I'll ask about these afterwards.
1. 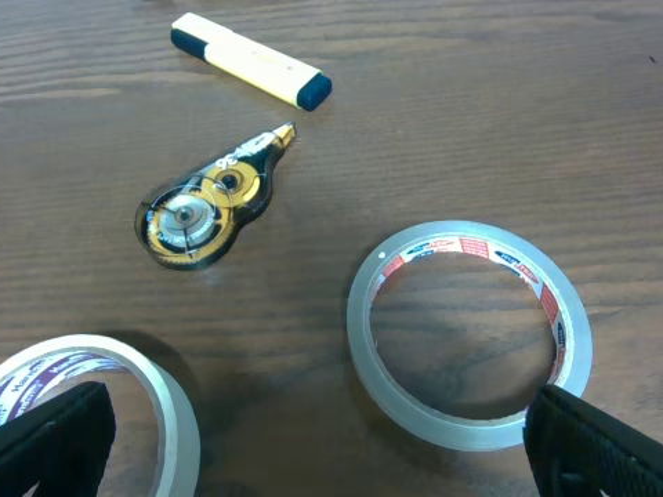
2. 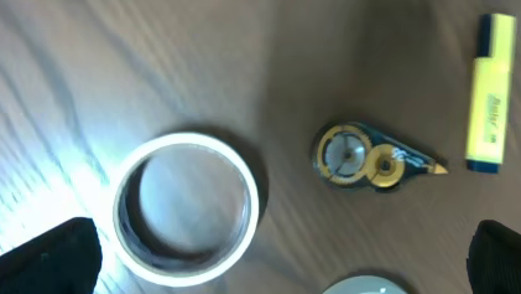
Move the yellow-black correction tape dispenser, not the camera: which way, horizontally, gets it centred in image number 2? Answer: Left
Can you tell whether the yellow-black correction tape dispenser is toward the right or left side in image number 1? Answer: Left
